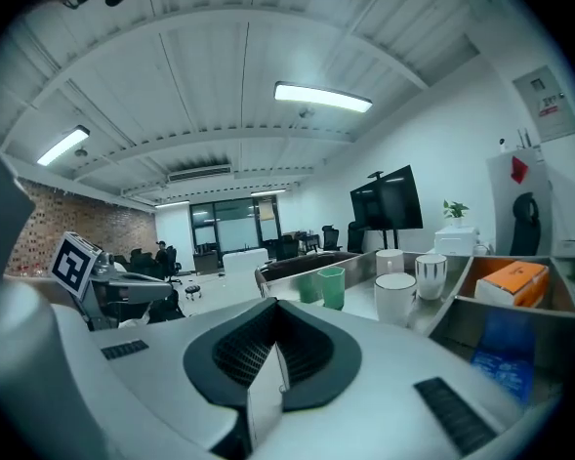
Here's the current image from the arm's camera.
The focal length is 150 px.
<question>What depth would a depth sensor at the camera report for the spot at (266, 182) in feet? Roughly is fine.</question>
<answer>14 feet</answer>
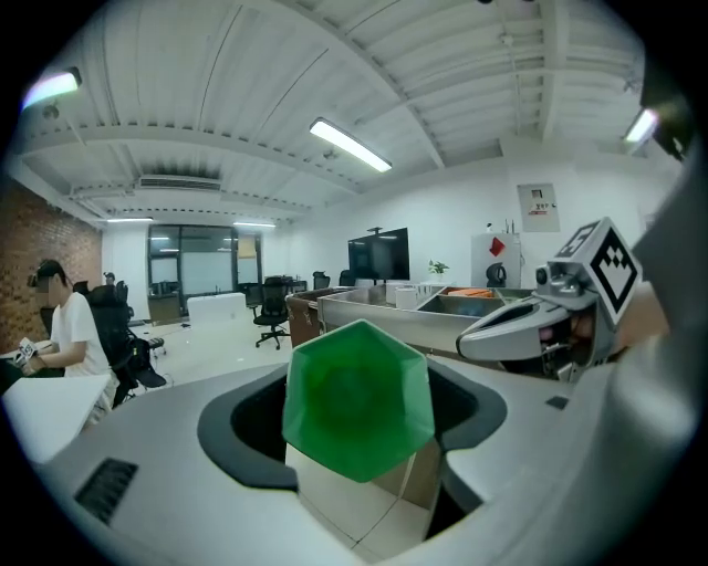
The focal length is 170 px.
<question>What depth would a depth sensor at the camera report for the spot at (362, 185) in feet? Roughly is fine.</question>
<answer>10 feet</answer>
